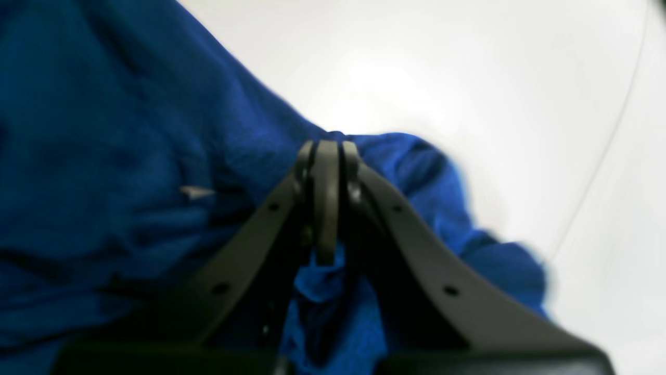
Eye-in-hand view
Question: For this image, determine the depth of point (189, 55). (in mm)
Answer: 129

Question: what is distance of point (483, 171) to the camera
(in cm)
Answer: 16.4

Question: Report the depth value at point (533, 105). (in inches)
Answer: 6.3

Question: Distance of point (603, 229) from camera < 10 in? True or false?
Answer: True.

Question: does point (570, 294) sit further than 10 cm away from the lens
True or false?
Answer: True.

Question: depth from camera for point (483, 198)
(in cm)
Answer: 16.7

